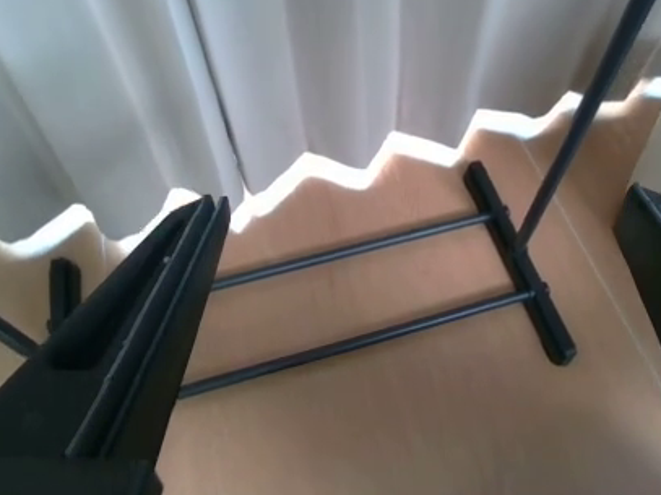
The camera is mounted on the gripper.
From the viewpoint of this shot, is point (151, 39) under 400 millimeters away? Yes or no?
No.
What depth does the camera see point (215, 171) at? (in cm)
Approximately 88.1 centimeters.
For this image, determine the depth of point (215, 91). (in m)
Approximately 0.759 meters.
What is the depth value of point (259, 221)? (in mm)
Approximately 999 millimeters.
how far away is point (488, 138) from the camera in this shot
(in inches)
Approximately 42.5 inches.
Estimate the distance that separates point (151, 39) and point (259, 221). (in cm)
Approximately 39.1 centimeters.
